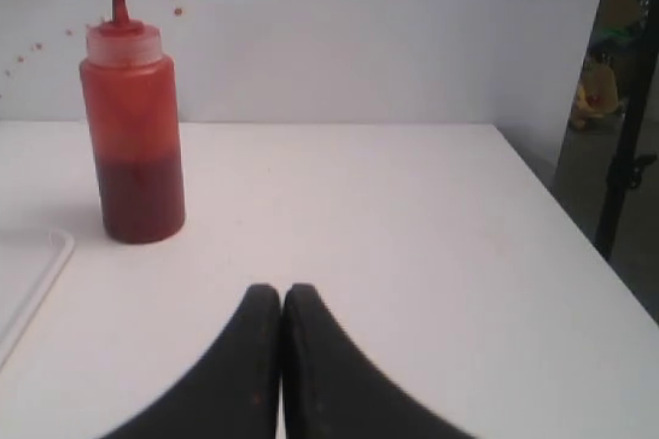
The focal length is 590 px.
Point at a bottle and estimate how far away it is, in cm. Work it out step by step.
Pixel: (132, 142)
Opposite edges: (87, 116), (176, 105)
Span in pixels = sqrt((176 - 87)^2 + (116 - 105)^2) = 90 px
True span: about 6.9 cm
Distance from the camera = focal length * true span / span in pixels = 590 * 6.9 / 90 = 45.2 cm
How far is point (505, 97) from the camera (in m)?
0.72
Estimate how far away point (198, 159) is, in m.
0.65
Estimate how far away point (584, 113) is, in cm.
290.5
